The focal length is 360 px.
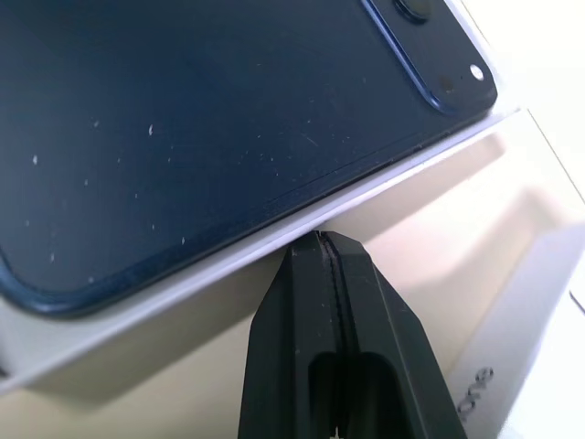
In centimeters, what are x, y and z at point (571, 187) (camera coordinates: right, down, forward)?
(16.3, -1.8, 20.5)

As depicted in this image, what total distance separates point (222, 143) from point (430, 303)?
0.317 ft

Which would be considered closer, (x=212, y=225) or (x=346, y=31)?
(x=212, y=225)

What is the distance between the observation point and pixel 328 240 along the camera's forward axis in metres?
0.08

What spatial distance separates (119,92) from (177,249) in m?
0.04

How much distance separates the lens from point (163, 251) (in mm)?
68

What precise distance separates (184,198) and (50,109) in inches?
1.22

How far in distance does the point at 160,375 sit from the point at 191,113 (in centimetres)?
6.2

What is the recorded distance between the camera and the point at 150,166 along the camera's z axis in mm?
72

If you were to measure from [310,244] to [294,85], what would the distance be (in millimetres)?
43

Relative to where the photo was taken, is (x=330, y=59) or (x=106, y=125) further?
(x=330, y=59)

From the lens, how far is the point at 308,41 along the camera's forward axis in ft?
0.33

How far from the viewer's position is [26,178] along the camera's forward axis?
0.06 m

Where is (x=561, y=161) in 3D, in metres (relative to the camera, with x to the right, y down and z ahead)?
(0.160, -0.034, 0.209)

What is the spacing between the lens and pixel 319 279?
6.9cm

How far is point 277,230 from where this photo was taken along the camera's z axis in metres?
0.08

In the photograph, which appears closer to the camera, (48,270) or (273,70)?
(48,270)

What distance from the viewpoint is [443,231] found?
0.15 meters

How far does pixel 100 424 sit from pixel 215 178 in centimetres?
6.1

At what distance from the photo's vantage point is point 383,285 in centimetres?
7.1

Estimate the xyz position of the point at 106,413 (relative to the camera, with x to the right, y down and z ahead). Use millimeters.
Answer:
(-41, 44, 81)
